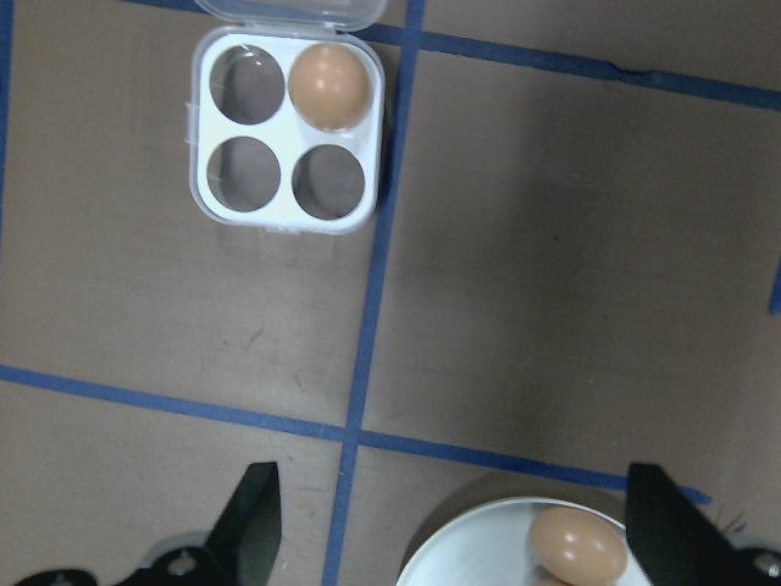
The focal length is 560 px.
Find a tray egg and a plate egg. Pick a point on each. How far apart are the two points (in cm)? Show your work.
Tray egg: at (330, 87), depth ≈ 27.4 cm
Plate egg: at (576, 547), depth ≈ 32.4 cm
Difference in the image plane ≈ 28.1 cm
Depth difference = 32.4 - 27.4 = 5.0 cm
Total distance = sqrt(difference in the image plane^2 + depth difference^2) = sqrt(28.1^2 + 5.0^2) = 28.5 cm
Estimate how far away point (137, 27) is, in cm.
32.8
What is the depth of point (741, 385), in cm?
34.1
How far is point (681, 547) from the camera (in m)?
0.110
